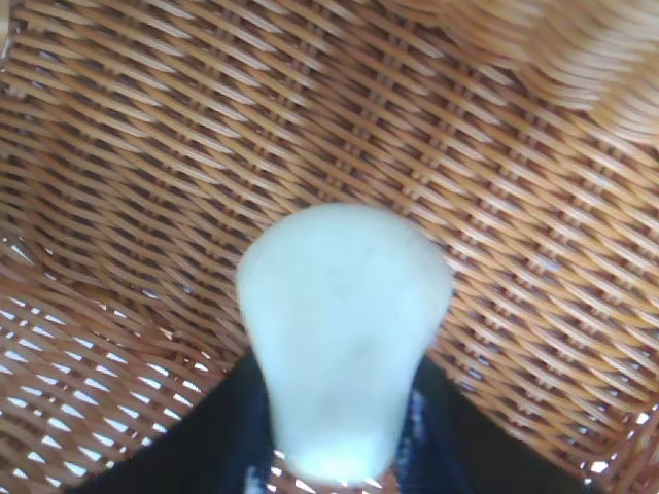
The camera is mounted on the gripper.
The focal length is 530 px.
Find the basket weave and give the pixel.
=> column 153, row 153
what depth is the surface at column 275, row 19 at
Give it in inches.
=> 5.6 inches
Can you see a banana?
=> no
